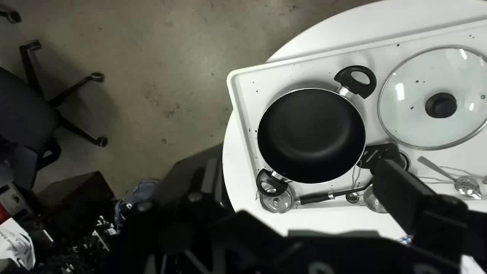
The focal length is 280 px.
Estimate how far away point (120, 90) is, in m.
1.773
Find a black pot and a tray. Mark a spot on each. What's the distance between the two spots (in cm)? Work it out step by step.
Black pot: at (310, 137), depth: about 75.9 cm
Tray: at (242, 102), depth: about 76.7 cm
Gap in the image plane: about 20.7 cm
Depth gap = 76.7 - 75.9 = 0.8 cm
Straight-line distance = sqrt(gap in the image plane^2 + depth gap^2) = sqrt(20.7^2 + 0.8^2) = 20.7 cm
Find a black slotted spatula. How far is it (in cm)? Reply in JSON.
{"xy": [386, 150], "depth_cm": 69.7}
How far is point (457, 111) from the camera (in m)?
0.659
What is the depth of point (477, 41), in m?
0.593
